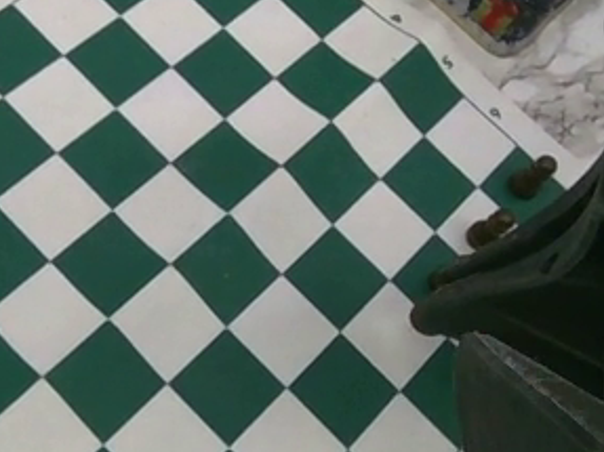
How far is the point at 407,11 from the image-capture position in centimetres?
49.7

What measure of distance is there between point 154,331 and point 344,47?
18.5 centimetres

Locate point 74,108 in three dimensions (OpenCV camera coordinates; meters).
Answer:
(-0.106, -0.055, 0.418)

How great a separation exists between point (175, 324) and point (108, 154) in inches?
3.40

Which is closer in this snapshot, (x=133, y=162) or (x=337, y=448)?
(x=337, y=448)

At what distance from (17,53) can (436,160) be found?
21.2 cm

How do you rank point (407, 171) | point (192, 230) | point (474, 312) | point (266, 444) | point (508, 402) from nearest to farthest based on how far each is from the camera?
point (508, 402), point (474, 312), point (266, 444), point (192, 230), point (407, 171)

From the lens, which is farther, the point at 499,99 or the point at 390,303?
the point at 499,99

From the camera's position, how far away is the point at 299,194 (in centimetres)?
43.4

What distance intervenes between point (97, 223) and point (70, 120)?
53 mm

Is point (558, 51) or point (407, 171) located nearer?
point (407, 171)

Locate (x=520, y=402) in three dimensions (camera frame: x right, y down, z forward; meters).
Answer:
(0.028, 0.023, 0.120)

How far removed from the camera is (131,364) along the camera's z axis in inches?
14.91

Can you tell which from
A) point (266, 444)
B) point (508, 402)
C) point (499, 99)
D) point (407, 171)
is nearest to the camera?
point (508, 402)

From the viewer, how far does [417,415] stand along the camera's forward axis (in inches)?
16.09

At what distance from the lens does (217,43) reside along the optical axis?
0.456m

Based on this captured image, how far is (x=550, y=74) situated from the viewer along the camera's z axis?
513 millimetres

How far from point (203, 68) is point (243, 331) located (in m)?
0.135

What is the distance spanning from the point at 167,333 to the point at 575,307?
16.7cm

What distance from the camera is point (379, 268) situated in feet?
1.418

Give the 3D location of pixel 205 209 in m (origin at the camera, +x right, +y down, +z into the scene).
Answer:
(-0.045, -0.008, 0.417)

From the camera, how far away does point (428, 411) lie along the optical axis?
41.1 cm

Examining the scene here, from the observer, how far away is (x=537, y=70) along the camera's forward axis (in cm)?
51.1
